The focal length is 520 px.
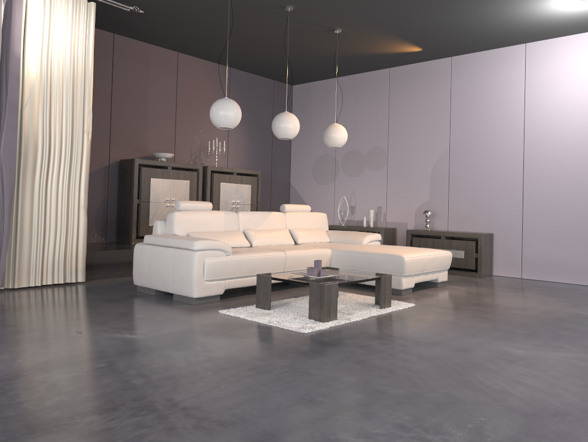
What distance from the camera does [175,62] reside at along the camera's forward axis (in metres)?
7.28

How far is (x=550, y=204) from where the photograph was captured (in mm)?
6355

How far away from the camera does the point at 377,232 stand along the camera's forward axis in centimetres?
788

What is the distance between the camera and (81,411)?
2068 mm

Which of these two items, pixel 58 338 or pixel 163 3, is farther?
pixel 163 3

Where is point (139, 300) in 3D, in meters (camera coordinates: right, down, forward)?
(-1.30, 0.67, 4.38)

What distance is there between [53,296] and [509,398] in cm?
371

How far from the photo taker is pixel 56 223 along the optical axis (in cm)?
500

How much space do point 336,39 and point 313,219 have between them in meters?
2.35

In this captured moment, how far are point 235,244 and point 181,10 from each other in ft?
8.99

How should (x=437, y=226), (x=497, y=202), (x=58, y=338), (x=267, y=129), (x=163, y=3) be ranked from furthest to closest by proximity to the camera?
1. (x=267, y=129)
2. (x=437, y=226)
3. (x=497, y=202)
4. (x=163, y=3)
5. (x=58, y=338)

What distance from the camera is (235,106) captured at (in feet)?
15.8

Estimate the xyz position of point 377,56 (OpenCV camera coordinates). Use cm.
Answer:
(120, -234, 725)

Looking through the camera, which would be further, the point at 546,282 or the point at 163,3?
the point at 546,282

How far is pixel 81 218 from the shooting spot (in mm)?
5194

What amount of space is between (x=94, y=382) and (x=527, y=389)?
6.61ft

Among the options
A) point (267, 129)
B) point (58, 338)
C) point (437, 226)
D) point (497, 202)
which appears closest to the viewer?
point (58, 338)

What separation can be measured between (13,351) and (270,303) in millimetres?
1826

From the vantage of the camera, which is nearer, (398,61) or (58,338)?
(58,338)

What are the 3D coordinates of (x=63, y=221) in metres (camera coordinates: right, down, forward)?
(-2.25, 0.00, 5.05)

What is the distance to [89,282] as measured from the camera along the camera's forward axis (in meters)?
5.26

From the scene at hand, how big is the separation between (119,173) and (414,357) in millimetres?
4943

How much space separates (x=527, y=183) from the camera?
653cm
